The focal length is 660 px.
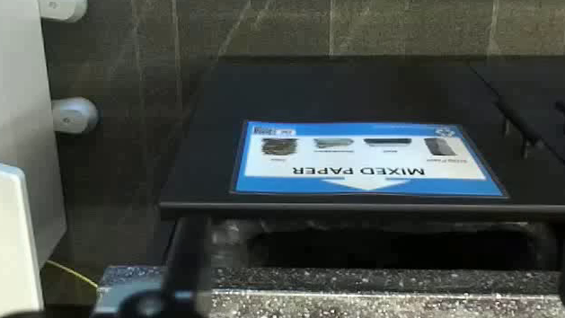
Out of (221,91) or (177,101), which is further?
(177,101)

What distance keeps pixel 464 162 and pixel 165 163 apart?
31.44 inches

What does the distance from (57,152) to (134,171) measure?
6.57 inches

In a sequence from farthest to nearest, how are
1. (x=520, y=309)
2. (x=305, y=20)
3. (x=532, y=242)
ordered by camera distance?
(x=305, y=20) > (x=532, y=242) > (x=520, y=309)

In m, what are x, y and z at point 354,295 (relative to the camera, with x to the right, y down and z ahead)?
(0.054, 0.103, 0.503)

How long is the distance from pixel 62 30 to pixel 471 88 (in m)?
0.804

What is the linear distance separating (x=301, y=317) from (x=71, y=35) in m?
0.997

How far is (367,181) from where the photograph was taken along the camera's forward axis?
72.4 cm

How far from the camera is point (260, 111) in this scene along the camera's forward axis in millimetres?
961

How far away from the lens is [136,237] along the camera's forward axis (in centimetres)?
149.8

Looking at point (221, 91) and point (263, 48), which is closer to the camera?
point (221, 91)

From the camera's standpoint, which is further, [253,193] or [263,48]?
[263,48]

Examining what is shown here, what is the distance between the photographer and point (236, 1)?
1.279m

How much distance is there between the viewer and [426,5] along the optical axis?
126.6cm

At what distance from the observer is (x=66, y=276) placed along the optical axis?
150.7cm

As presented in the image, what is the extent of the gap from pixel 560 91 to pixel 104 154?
0.912 m

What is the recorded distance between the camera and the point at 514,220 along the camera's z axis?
26.46 inches

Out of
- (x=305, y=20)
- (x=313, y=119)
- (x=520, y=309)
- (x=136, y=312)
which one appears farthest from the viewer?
(x=305, y=20)

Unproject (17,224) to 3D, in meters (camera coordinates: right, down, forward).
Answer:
(-0.170, 0.042, 0.417)

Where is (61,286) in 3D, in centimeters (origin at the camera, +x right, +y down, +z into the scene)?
(-51.0, 29.3, 150.8)

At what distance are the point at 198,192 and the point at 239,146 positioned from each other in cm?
13.8

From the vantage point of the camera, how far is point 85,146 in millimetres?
1421

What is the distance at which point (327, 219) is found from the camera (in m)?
0.676
